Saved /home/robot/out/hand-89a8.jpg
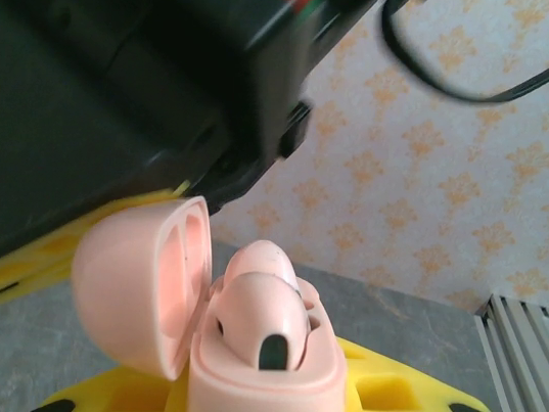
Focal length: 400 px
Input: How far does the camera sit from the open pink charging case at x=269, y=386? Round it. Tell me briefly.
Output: Somewhere near 5 cm.
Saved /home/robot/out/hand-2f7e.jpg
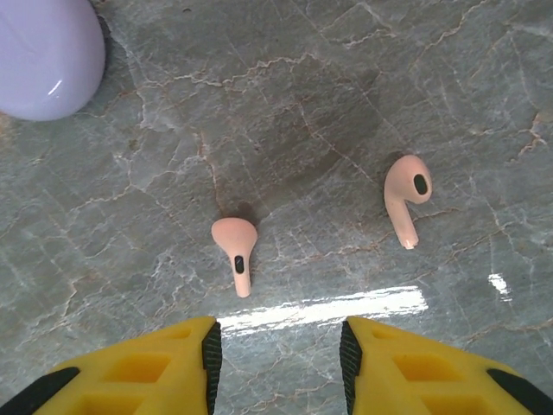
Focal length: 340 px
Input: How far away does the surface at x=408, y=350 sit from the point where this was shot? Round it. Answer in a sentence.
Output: It's 7 cm away.
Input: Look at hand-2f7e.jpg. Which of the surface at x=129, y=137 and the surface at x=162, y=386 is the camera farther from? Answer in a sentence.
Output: The surface at x=129, y=137 is farther.
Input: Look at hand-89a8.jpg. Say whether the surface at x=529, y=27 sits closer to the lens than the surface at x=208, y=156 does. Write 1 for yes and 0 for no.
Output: 0
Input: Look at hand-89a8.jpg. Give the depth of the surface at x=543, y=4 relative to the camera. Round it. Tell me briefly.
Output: 50 cm from the camera.
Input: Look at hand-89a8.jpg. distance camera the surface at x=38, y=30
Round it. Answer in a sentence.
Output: The surface at x=38, y=30 sits about 6 cm away.
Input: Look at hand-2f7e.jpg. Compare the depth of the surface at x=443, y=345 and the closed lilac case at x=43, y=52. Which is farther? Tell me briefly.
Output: Farther: the closed lilac case at x=43, y=52
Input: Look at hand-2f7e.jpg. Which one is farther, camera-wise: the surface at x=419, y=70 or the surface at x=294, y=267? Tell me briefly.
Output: the surface at x=294, y=267
